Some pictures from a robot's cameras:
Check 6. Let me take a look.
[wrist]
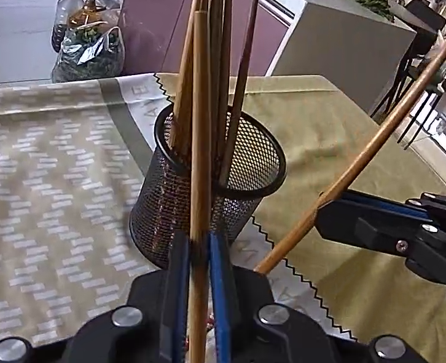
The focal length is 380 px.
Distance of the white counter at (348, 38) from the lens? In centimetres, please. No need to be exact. 88 centimeters
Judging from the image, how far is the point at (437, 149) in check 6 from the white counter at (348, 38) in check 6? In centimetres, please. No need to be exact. 318 centimeters
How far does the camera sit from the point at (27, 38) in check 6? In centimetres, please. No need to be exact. 166 centimeters
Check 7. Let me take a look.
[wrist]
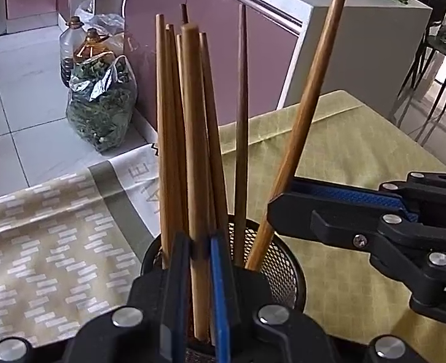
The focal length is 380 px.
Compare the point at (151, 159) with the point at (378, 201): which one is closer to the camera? The point at (378, 201)
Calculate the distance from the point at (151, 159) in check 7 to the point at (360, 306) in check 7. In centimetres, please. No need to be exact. 25 centimeters
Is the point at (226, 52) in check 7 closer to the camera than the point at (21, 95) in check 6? No
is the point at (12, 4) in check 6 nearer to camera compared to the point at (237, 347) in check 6 No
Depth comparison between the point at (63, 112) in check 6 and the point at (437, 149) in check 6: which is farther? The point at (437, 149) in check 6
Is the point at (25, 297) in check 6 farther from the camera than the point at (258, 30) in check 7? No
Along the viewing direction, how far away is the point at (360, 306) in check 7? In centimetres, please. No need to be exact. 31 centimeters
